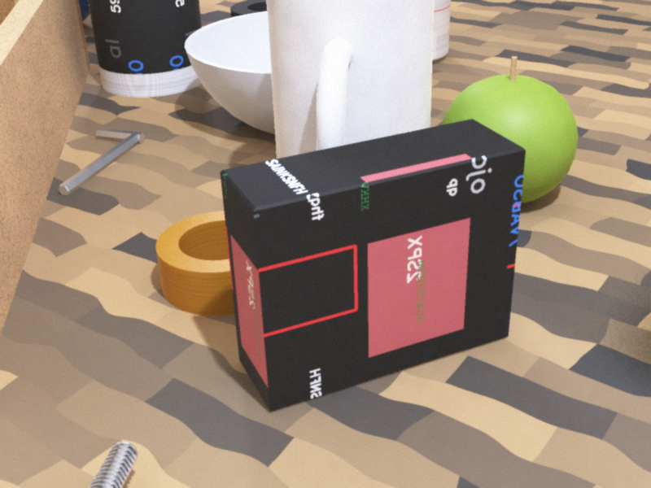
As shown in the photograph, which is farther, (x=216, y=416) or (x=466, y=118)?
(x=466, y=118)

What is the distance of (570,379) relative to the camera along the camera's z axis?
10.72 inches

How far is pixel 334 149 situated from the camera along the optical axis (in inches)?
10.28

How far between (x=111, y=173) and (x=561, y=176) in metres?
0.222

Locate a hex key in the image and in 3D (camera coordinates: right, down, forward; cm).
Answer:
(105, 159), at (-11.4, -4.4, 43.2)

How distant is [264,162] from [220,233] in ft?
0.299

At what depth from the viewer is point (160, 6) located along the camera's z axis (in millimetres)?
505

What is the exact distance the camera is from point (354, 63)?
1.021 ft

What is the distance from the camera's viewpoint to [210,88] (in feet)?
1.451

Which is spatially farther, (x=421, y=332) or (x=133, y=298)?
(x=133, y=298)

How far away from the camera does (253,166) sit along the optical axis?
0.826 feet

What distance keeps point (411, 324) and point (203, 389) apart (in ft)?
0.234

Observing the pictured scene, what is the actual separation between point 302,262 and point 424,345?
0.061 metres

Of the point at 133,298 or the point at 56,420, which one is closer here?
the point at 56,420

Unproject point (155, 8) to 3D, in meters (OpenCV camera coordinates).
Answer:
(-0.103, -0.143, 0.504)

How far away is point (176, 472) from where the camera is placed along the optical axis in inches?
9.49

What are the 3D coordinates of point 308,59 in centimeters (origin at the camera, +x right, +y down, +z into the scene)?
(-0.7, -7.0, 31.5)

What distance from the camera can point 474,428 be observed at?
25.4 cm
